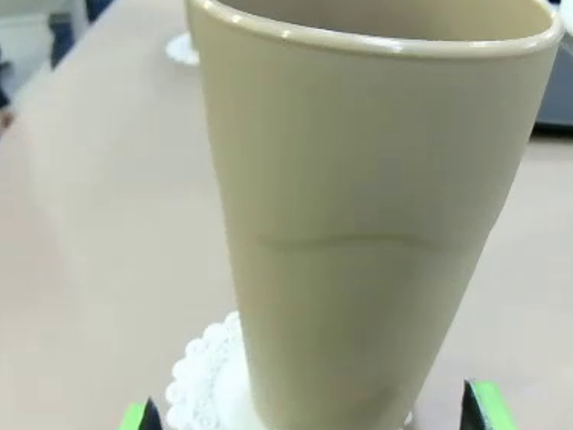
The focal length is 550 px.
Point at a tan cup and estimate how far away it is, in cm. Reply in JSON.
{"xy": [377, 78], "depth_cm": 8.5}
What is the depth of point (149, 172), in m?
0.34
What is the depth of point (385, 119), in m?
0.09
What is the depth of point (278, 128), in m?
0.10
